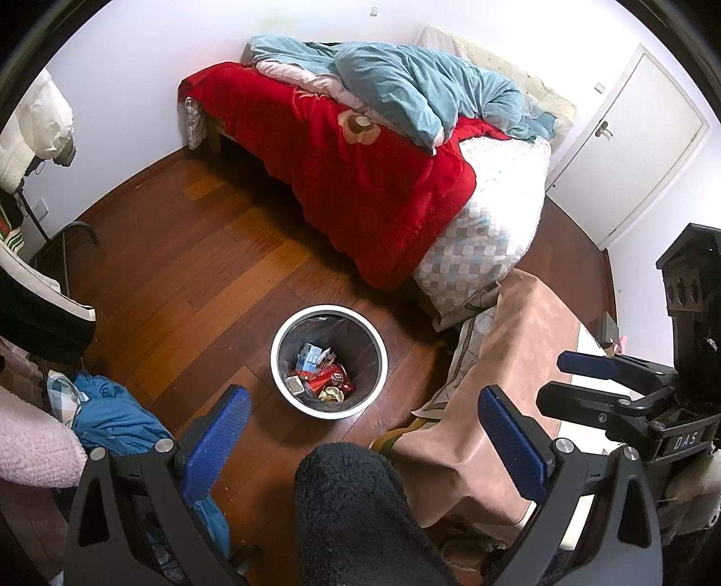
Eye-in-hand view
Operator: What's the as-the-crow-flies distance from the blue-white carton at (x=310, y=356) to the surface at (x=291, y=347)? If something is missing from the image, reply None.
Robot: That's roughly 5 centimeters.
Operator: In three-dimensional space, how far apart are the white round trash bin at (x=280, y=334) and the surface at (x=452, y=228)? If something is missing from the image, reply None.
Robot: Roughly 47 centimeters.
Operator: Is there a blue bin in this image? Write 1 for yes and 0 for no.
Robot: 0
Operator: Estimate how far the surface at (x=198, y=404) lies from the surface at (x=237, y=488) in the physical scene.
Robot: Just about 25 centimeters.
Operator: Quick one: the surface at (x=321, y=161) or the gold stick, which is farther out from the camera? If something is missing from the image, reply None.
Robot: None
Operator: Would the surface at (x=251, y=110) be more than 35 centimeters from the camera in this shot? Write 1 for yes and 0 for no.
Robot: 1
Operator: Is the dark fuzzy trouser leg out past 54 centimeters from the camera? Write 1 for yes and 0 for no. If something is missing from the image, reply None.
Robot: 0
